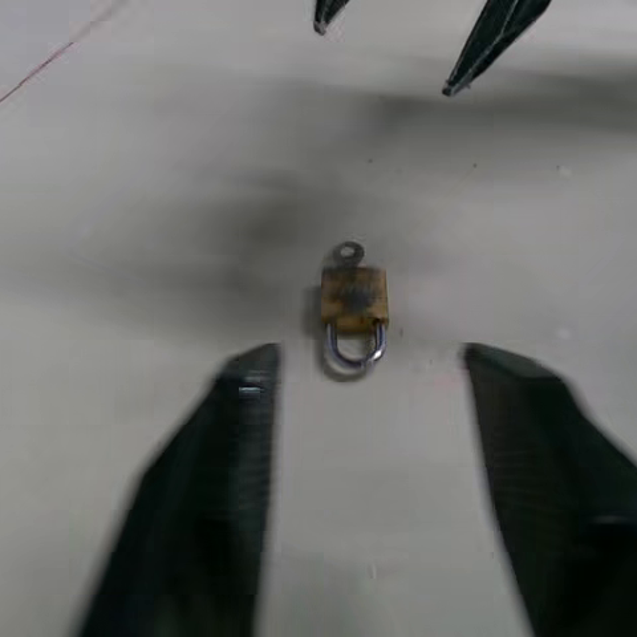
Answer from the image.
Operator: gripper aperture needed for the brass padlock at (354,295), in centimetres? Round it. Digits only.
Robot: 2
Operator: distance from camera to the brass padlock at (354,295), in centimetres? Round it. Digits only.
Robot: 18
